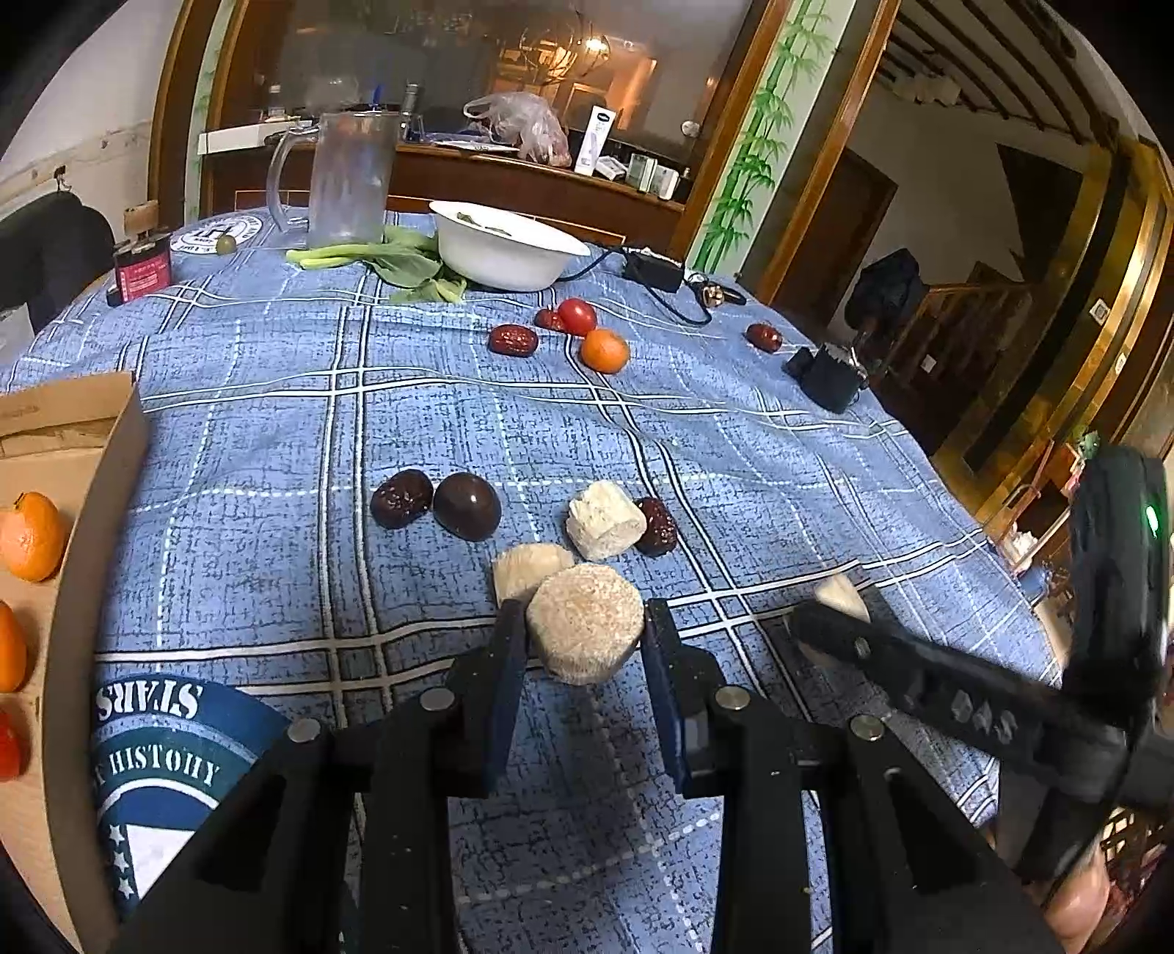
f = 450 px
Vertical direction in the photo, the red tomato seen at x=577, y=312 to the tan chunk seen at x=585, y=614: down.
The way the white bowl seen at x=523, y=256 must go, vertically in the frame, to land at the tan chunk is down.
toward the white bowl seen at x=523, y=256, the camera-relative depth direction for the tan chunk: farther
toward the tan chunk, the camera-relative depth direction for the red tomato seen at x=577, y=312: closer
